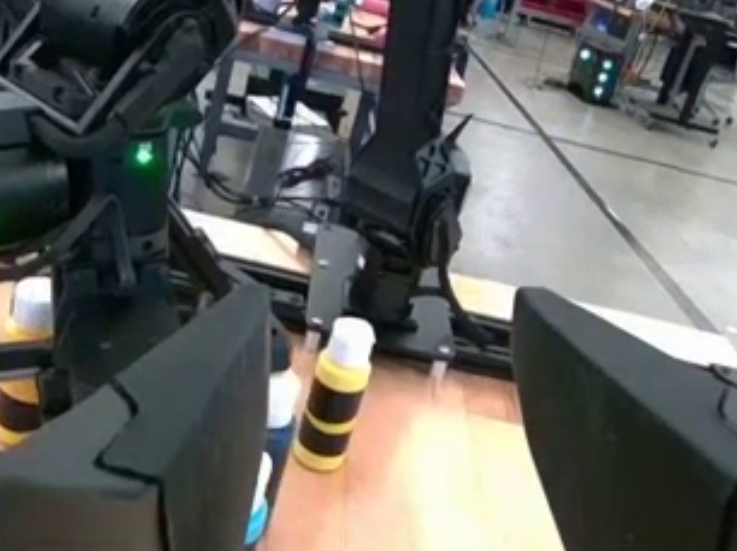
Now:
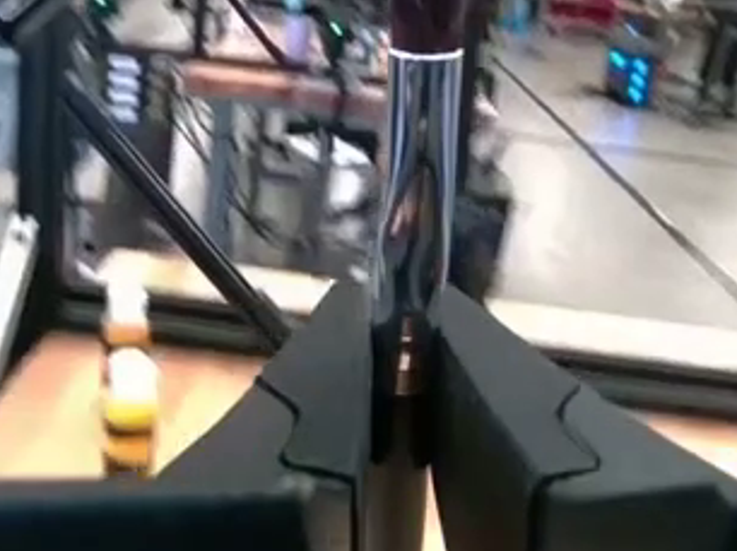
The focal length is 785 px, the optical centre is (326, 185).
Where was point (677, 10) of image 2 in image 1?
[649, 14]
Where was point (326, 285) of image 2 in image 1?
[275, 237]
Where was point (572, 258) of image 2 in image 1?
[519, 243]
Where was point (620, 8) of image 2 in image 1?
[593, 5]
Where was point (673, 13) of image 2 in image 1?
[644, 16]
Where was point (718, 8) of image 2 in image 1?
[689, 16]
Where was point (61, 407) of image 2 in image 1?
out of view
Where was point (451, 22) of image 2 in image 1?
moved
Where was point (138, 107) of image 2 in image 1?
hidden
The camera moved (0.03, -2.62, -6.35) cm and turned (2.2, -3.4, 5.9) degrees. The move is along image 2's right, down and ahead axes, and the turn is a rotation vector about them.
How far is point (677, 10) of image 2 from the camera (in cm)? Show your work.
Match in image 1: (649, 14)
Lens distortion: small
With the camera's turn undone = (649, 14) rotated by (-2.2, 3.4, -5.9) degrees = (683, 6)
Disparity in x = 683 - 677 = 6 px, too small to triangulate
Depth by eye ≈ 548.5 cm
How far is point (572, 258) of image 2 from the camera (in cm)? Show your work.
Match in image 1: (519, 243)
Lens distortion: small
With the camera's turn undone = (519, 243) rotated by (-2.2, 3.4, -5.9) degrees = (576, 252)
Disparity in y = 252 - 258 = -6 px, too small to triangulate
Depth by eye ≈ 325.8 cm
